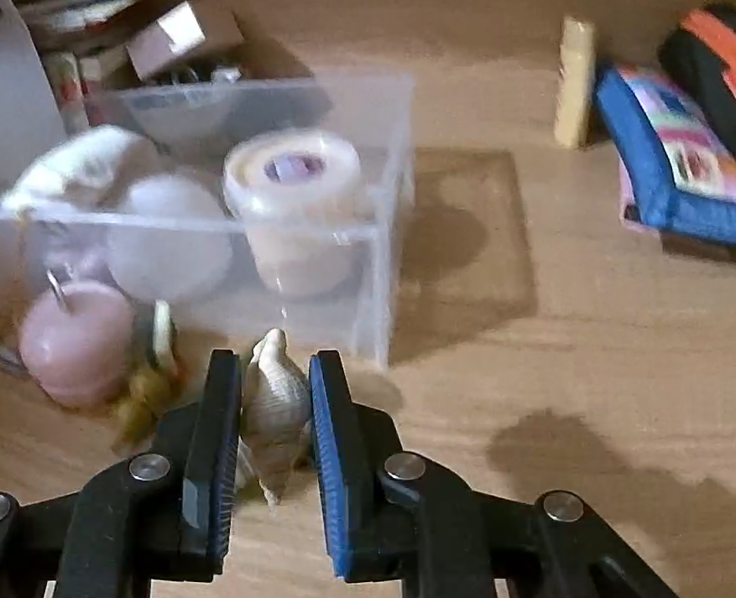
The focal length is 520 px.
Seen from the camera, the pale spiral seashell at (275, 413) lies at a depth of 5in.
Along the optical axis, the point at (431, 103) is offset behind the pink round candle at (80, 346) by 9in.
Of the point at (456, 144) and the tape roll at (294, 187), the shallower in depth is the tape roll at (294, 187).
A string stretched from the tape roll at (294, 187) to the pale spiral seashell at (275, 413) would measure 5in.
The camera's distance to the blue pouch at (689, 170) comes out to 10in.
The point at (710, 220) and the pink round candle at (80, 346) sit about 13in from each other.
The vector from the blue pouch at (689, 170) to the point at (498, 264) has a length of 5in.
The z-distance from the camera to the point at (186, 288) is 9in.
